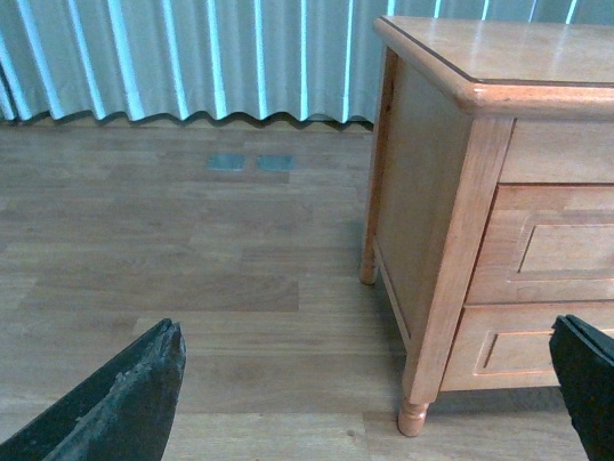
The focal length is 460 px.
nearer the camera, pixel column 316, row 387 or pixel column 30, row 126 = pixel column 316, row 387
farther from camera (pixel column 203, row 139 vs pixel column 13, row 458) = pixel column 203, row 139
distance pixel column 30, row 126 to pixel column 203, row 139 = 0.69 metres
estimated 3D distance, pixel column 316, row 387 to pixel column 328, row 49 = 1.34 metres
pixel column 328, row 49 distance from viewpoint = 1.70 metres
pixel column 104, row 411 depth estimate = 0.07 metres
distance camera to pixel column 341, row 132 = 1.77 metres
